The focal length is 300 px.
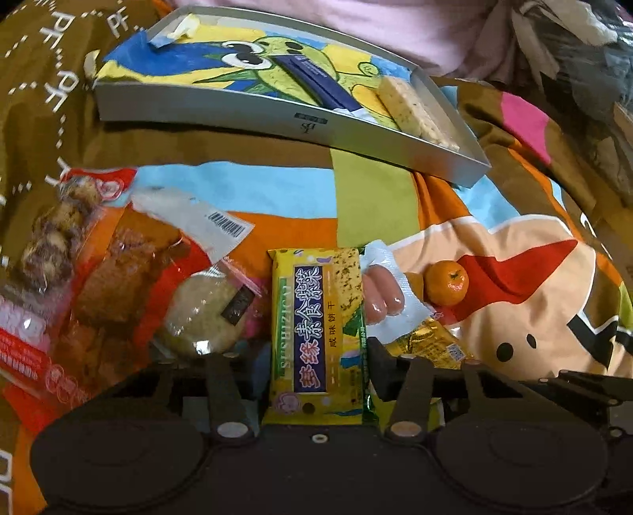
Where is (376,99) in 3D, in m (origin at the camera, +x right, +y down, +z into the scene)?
(0.063, -0.194, 0.287)

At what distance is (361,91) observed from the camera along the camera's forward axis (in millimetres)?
284

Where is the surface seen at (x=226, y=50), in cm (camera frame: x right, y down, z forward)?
(-10.4, -24.6, 24.7)

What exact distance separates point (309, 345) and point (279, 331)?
0.015 metres

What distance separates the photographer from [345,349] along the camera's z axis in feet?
0.438

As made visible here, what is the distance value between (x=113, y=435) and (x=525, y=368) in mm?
230

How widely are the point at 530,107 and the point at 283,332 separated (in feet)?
1.402

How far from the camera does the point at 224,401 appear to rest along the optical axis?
0.070 metres

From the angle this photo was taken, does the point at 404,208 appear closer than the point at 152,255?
No

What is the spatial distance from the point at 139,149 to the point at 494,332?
11.55 inches

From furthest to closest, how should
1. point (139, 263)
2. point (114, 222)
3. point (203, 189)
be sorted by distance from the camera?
1. point (203, 189)
2. point (114, 222)
3. point (139, 263)

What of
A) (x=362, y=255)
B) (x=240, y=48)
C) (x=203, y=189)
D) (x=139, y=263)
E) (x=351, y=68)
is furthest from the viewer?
(x=351, y=68)

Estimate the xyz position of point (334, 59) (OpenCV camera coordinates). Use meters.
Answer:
(0.018, -0.275, 0.310)

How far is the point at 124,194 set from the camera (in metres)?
0.151

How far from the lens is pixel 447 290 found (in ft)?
0.677

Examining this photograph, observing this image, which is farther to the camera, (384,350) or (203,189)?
(203,189)

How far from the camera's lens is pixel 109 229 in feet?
0.438

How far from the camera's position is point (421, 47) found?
0.353 m

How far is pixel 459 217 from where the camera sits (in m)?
0.241

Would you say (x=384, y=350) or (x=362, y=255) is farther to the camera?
(x=362, y=255)

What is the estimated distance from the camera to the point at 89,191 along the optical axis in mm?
125

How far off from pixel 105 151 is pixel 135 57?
3.77 inches

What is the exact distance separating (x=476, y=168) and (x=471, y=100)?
0.141m
